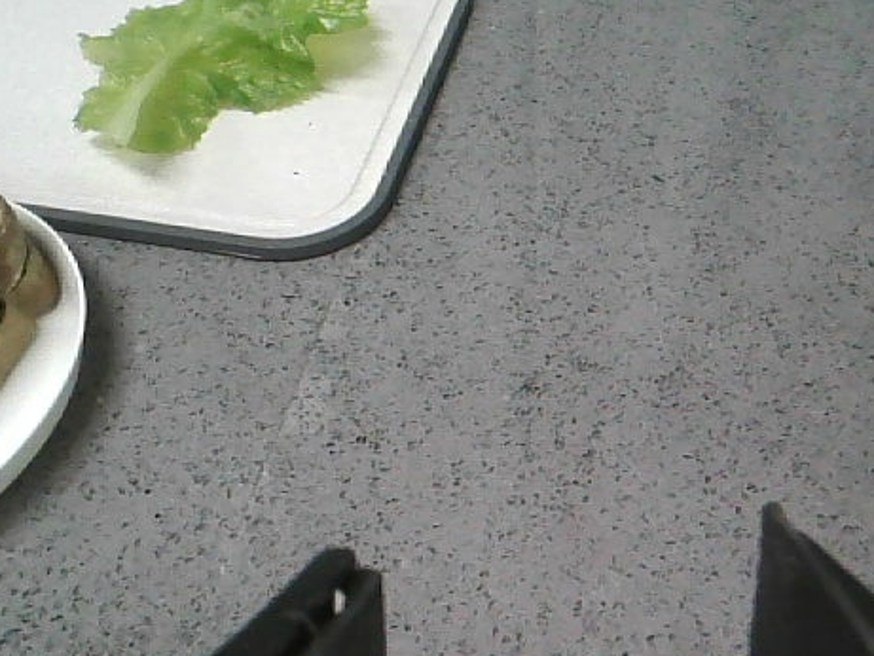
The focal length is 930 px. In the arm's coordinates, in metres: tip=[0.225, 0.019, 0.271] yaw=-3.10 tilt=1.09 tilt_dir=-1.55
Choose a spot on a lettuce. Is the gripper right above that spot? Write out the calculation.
Lettuce: at (211, 54)
Where the gripper would land: below the image
Error right in the image ~ -0.154 m
Error up in the image ~ 0.340 m
Image right, in the arm's axes = (cos(yaw), sin(yaw)) = (cos(-3.10), sin(-3.10)) = (-0.999, -0.042)
Image up, in the arm's axes = (-sin(yaw), cos(yaw)) = (0.042, -0.999)
Move = error right * image right + error up * image up = -0.154 * (-0.999, -0.042) + 0.340 * (0.042, -0.999) = (0.168, -0.333) m
New position = tip + move = (0.225, 0.019) + (0.168, -0.333) = (0.393, -0.314) m
Distance to move = sqrt(0.168**2 + (-0.333)**2) = 0.373 m
Lined up (within 0.02 m)? 0.373 >= 0.02, so no
